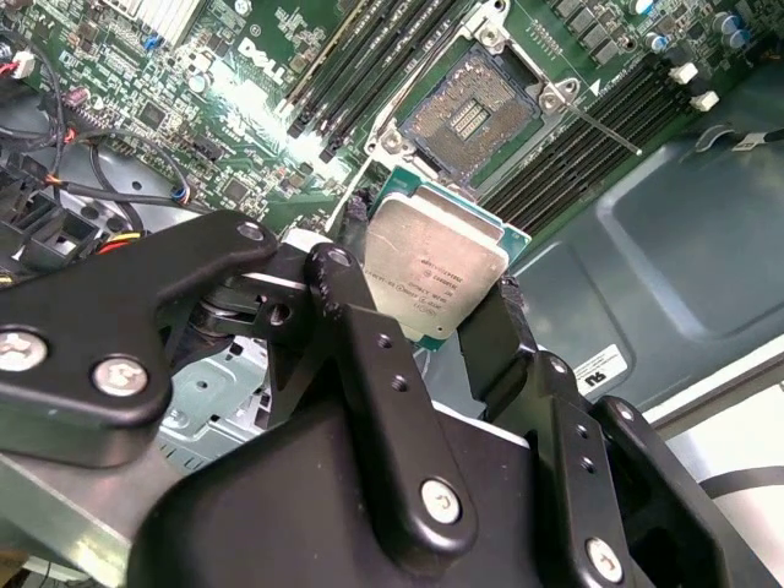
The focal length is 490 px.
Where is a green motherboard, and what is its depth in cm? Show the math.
Location: (287, 104)
Edges: (71, 116), (698, 116)
Apparent span = 698 - 71 = 627 px
Real span ~ 33.9 cm
Depth = focal length * real span / apparent span = 490 * 33.9 / 627 = 26.5 cm
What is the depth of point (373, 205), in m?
0.141
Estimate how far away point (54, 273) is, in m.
0.070
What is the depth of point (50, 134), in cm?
26.2
